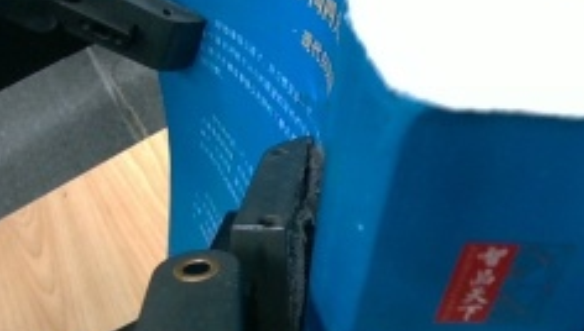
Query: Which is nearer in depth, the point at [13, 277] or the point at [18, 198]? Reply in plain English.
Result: In this photo, of the point at [13, 277] and the point at [18, 198], the one closer to the camera is the point at [13, 277].
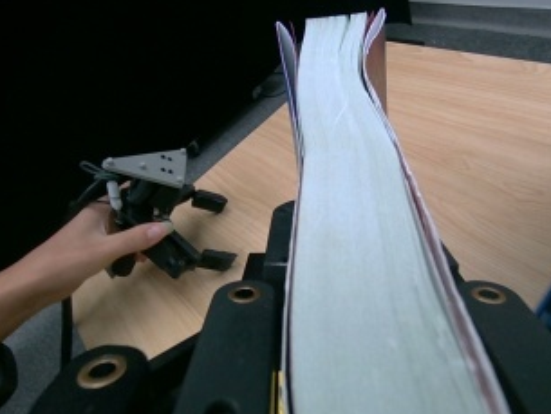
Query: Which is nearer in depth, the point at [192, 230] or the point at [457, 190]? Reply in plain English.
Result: In this photo, of the point at [192, 230] and the point at [457, 190], the one closer to the camera is the point at [457, 190].
